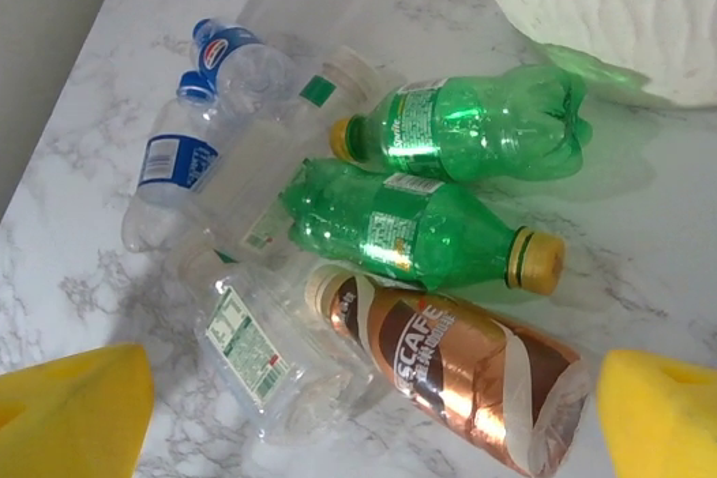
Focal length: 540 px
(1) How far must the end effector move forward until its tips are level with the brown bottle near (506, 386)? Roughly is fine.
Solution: 9 cm
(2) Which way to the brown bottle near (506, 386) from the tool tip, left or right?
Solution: right
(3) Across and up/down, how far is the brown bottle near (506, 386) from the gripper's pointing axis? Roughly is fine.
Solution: right 5 cm; down 10 cm
